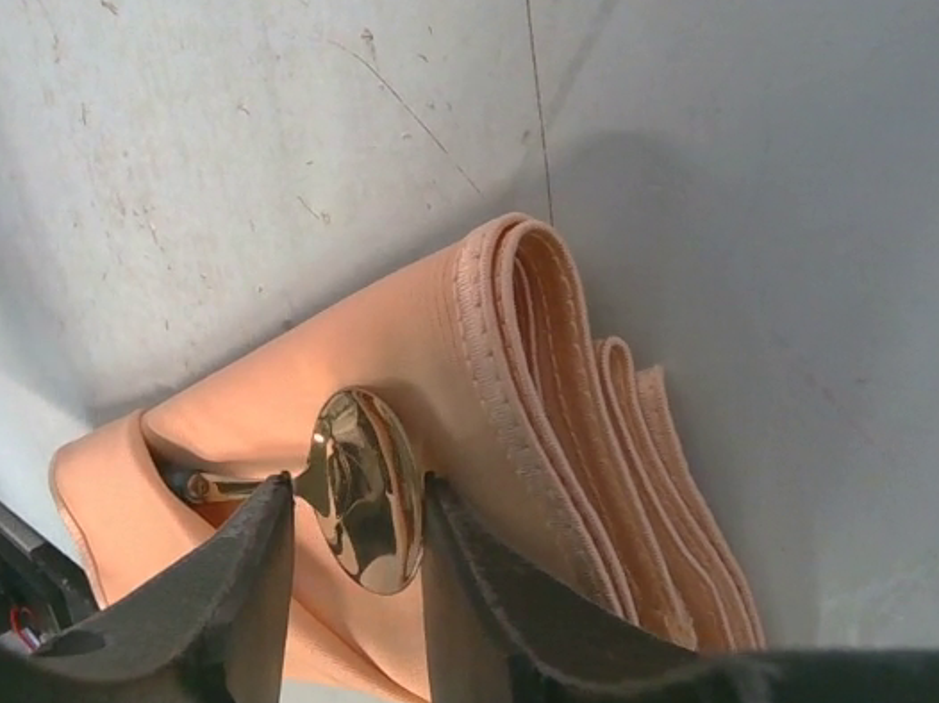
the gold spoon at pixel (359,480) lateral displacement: Right: 1 millimetre
